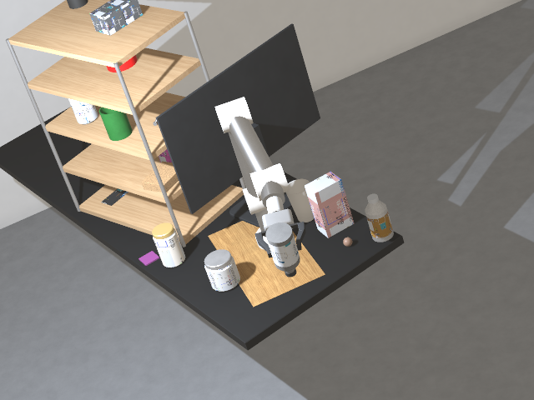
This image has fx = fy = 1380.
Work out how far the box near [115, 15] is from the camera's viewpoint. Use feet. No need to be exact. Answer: 13
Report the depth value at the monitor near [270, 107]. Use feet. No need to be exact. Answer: 14
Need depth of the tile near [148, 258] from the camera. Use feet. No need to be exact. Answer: 14
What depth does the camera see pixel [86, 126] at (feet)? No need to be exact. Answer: 14
